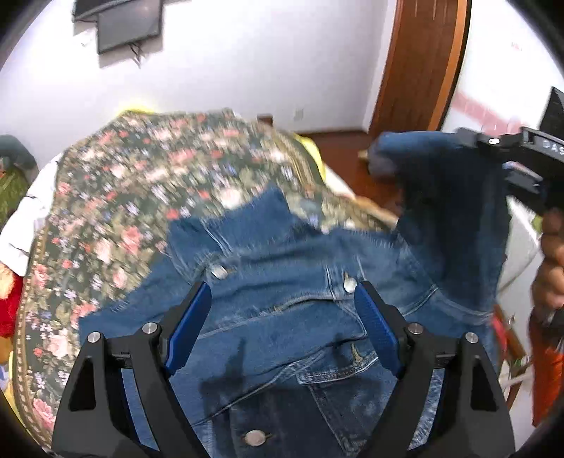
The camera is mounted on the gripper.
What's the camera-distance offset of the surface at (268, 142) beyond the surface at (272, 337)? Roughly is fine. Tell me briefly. 306 mm more distance.
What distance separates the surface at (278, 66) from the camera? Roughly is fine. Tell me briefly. 1256 mm, roughly.
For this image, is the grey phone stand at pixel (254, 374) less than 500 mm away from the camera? The camera can't see the grey phone stand from here.
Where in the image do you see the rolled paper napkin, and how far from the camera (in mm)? No rolled paper napkin in view, so I can't say.
